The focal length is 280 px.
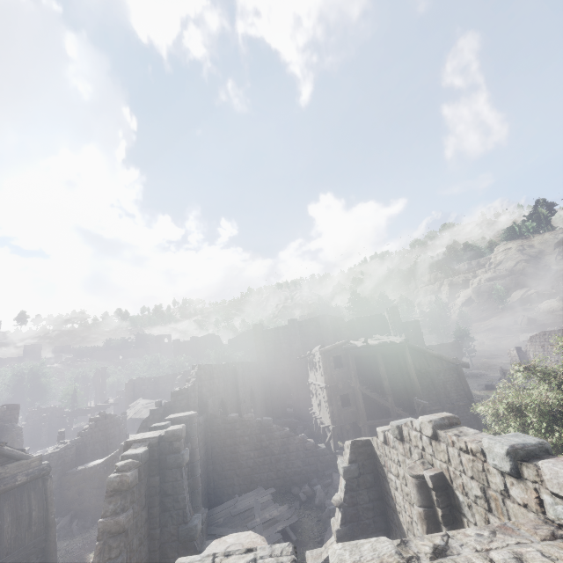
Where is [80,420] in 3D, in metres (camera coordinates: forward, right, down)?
(57.19, -40.84, 28.15)

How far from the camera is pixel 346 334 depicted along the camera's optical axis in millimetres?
36969

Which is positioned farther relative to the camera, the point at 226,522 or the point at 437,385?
the point at 437,385

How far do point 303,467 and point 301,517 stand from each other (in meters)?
3.50

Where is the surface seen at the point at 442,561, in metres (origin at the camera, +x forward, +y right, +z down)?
(2.61, 1.50, 2.60)

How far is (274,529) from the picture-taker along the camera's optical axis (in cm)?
1459

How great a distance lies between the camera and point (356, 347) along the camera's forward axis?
2198 cm

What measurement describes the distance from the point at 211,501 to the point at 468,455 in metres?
18.5

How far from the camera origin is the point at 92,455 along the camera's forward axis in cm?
2198

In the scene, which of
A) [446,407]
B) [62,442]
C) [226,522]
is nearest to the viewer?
[226,522]

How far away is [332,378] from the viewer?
851 inches

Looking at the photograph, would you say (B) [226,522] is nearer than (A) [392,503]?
No

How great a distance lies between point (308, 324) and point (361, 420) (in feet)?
59.9

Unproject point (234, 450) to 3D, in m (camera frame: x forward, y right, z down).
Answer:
(19.39, -3.24, 11.66)

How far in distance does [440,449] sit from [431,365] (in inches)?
775

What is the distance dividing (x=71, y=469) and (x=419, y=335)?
47.5 meters

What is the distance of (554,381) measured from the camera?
374 inches

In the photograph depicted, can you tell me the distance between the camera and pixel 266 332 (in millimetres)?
38906

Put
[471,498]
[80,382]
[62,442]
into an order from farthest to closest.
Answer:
[80,382] → [62,442] → [471,498]

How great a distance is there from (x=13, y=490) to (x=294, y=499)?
1433cm

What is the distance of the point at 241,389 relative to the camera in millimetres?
27922

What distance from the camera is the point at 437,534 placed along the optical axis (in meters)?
3.01

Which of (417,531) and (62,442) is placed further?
(62,442)
